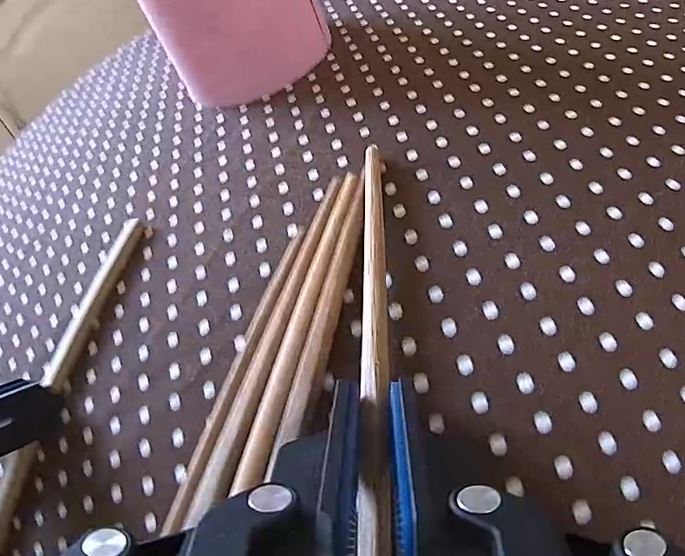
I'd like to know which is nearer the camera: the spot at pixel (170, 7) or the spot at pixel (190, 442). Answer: The spot at pixel (190, 442)
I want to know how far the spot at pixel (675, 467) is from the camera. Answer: Approximately 3.9 inches
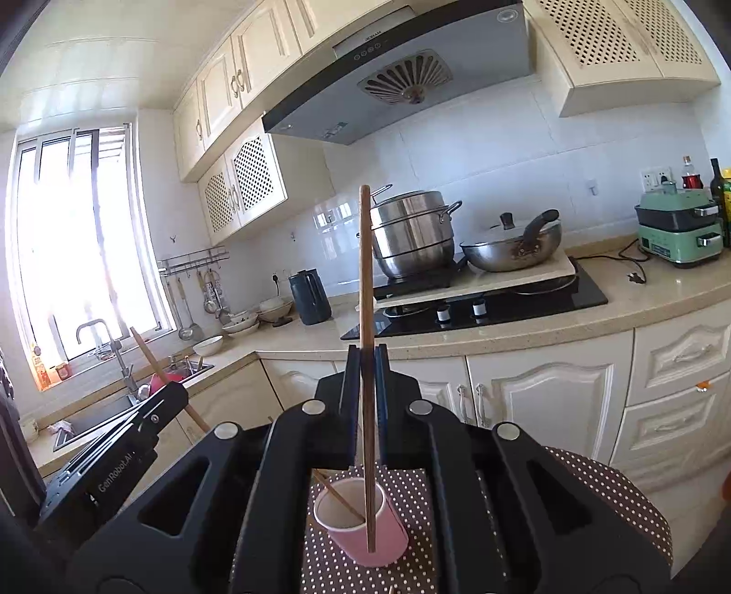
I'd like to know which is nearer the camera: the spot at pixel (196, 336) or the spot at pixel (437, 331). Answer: The spot at pixel (437, 331)
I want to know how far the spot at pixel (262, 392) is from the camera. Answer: Approximately 40.3 inches
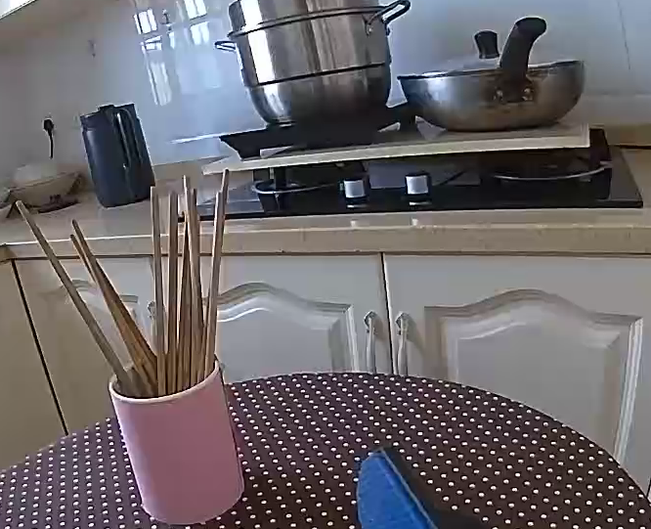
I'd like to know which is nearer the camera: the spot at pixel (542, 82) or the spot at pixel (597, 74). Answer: The spot at pixel (542, 82)
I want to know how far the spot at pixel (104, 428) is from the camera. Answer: Approximately 21.7 inches
